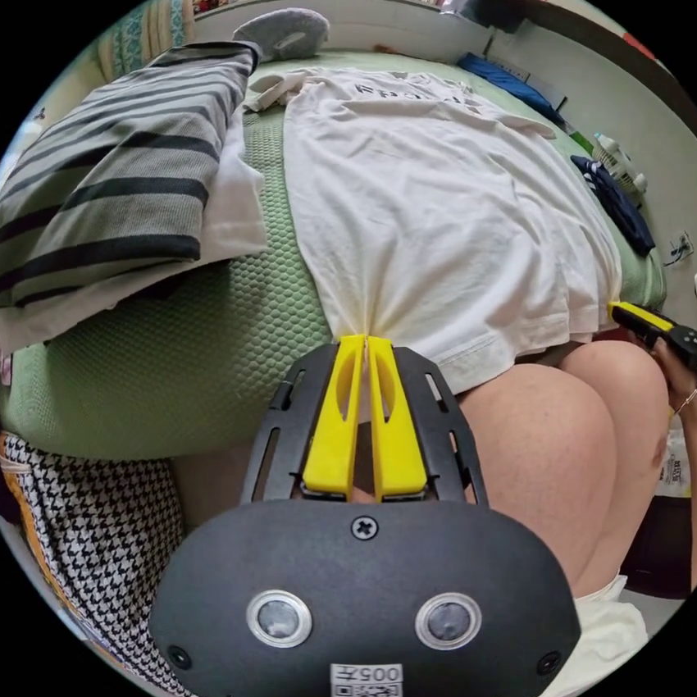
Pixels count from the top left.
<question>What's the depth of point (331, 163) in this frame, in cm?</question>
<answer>20.2 centimetres</answer>
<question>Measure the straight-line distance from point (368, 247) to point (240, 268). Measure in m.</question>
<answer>0.110 metres</answer>
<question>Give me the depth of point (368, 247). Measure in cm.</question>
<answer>18.2 centimetres</answer>
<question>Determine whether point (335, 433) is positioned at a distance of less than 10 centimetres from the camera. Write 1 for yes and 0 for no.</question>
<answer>1</answer>
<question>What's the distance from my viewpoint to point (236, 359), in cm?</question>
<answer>17.2 centimetres</answer>
